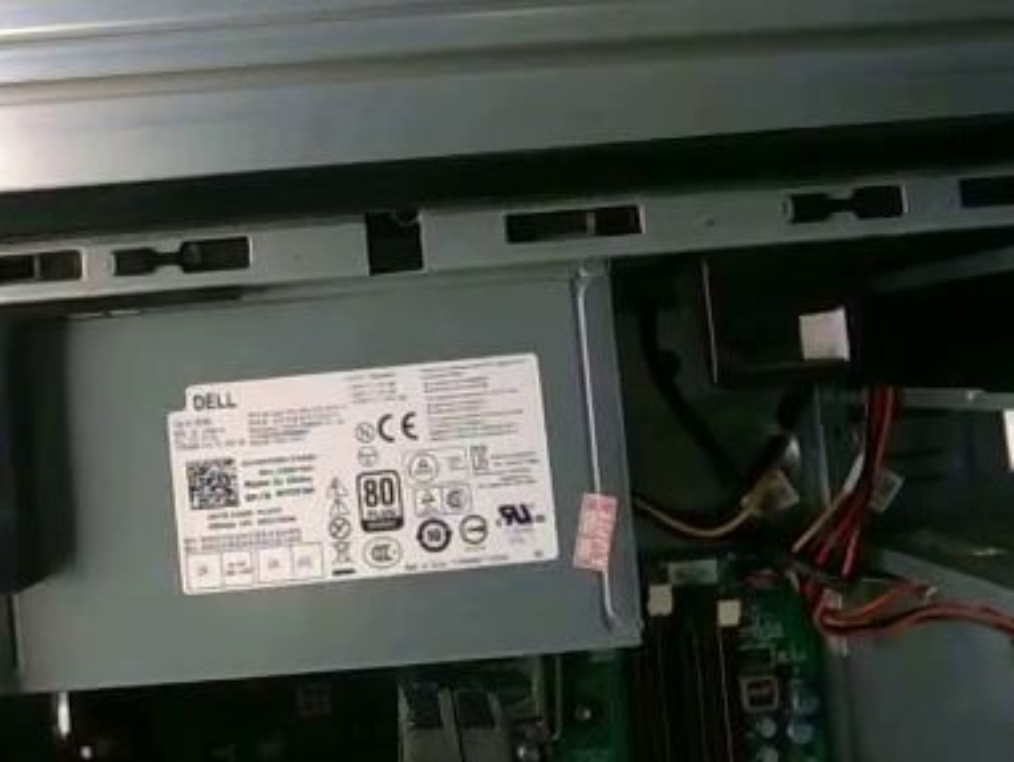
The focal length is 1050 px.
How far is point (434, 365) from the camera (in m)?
0.218
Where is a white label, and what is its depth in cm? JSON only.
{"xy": [372, 471], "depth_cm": 21.6}
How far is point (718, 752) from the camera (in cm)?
34.6
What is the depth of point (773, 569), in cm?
34.5
